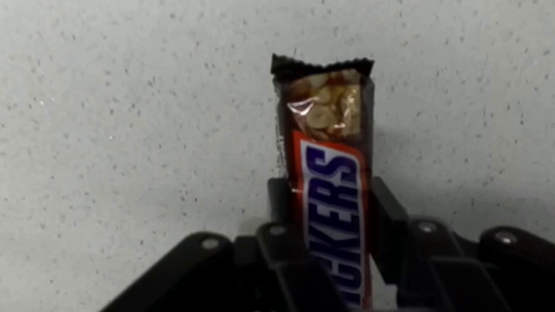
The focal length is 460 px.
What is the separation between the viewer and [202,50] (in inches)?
10.67

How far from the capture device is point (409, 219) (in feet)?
0.447

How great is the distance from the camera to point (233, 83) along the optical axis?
275mm

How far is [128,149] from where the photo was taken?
281 millimetres

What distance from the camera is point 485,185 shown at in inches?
11.40

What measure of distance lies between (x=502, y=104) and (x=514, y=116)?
0.010 meters

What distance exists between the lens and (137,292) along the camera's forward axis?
10.0cm

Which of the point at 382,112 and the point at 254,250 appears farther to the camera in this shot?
the point at 382,112

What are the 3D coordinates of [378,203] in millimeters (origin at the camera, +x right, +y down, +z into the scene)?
(32, 15, 151)

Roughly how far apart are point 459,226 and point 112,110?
0.224 m

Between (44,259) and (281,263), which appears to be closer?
(281,263)

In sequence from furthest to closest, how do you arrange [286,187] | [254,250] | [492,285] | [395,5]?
[395,5], [286,187], [254,250], [492,285]

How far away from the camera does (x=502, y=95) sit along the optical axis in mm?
279

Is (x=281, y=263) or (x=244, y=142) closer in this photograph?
(x=281, y=263)

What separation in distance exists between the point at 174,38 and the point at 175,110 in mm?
42

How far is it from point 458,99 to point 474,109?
0.036 ft

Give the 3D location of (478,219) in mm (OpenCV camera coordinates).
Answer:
(122, 39, 294)

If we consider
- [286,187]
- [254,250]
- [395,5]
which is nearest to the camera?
[254,250]

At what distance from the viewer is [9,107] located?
0.275 m

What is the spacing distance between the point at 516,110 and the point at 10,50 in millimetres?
301

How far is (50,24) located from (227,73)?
109 mm

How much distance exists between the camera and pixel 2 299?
0.984 ft

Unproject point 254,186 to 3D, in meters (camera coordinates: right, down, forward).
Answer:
(-0.014, 0.019, 0.287)
